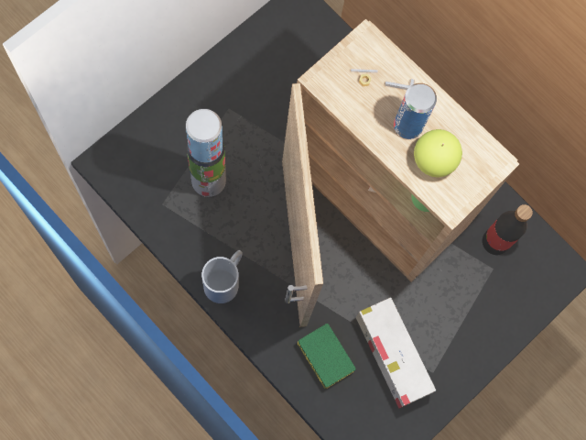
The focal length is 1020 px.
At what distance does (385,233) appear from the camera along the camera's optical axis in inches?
85.98

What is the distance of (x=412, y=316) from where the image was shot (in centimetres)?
215.3

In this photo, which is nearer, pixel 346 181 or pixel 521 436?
pixel 346 181

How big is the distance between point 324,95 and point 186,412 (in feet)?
4.845

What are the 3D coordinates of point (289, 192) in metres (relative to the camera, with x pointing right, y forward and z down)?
(-0.007, 2.092, -0.055)

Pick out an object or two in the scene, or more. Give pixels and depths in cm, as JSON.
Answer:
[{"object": "bottle", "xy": [506, 230], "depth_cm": 205.3}, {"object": "sponge", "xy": [326, 356], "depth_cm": 209.0}]

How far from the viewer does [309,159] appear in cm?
222.0

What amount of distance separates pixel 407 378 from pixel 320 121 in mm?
544

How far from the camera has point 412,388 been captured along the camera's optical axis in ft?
6.707

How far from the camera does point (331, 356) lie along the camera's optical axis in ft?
6.858

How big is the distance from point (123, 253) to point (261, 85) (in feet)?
3.249

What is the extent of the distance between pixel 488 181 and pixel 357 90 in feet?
0.925

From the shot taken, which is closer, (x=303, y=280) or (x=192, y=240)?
(x=303, y=280)

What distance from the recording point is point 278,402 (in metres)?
3.028

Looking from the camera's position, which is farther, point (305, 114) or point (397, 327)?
point (397, 327)

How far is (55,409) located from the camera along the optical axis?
2989 millimetres

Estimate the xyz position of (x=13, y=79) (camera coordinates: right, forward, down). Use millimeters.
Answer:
(-892, 3258, -448)

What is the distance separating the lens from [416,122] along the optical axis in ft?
5.626
